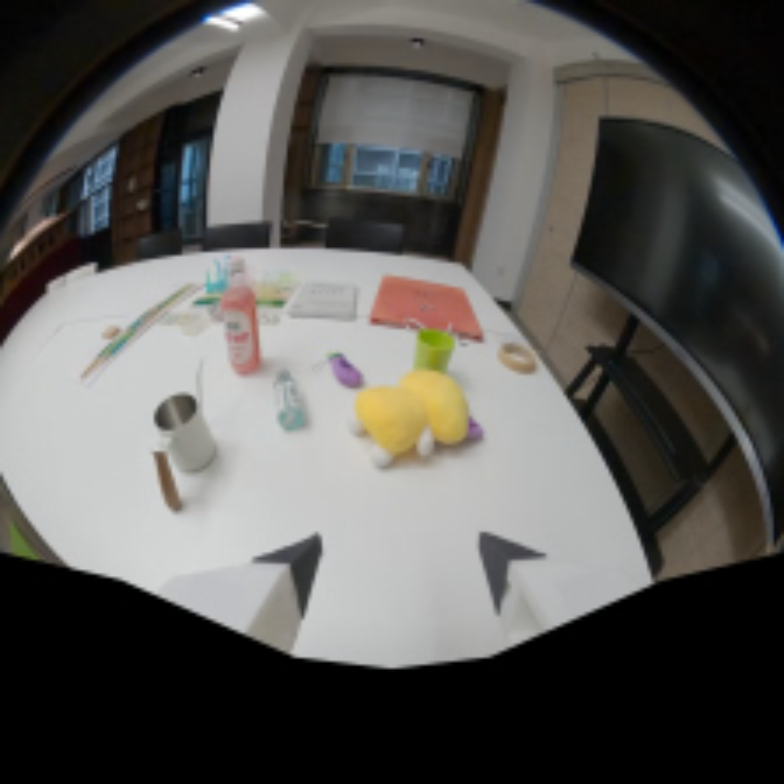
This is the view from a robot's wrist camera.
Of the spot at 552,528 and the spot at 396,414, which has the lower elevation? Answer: the spot at 552,528
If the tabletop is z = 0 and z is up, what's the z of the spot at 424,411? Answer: approximately 0.070 metres
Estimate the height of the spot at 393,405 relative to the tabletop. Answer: approximately 0.083 metres
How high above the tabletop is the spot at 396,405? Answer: approximately 0.083 metres
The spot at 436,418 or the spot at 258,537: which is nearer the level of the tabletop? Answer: the spot at 258,537
